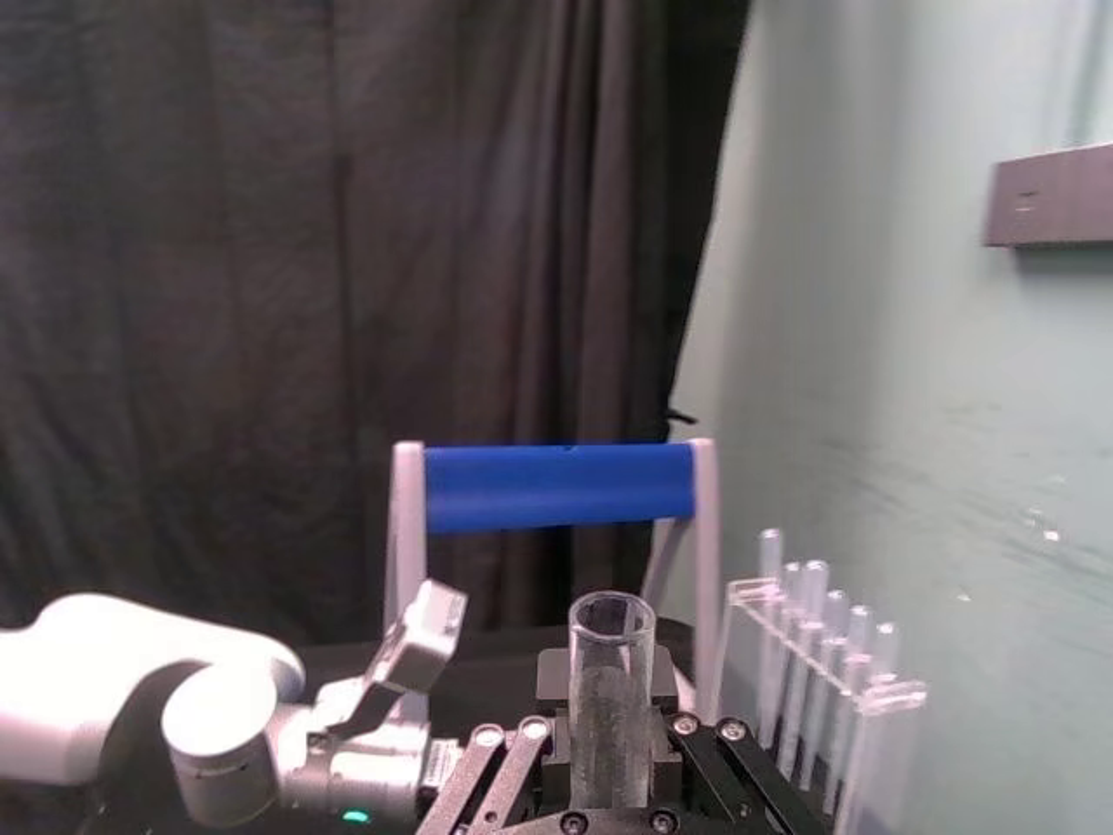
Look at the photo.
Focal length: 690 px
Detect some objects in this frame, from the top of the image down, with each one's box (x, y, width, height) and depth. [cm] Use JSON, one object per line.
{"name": "black curtain", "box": [0, 0, 744, 644], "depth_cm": 116.3}
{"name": "brown wall-mounted box", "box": [984, 144, 129, 103], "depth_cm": 63.3}
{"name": "clear test tube rack", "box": [713, 531, 214, 304], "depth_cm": 50.4}

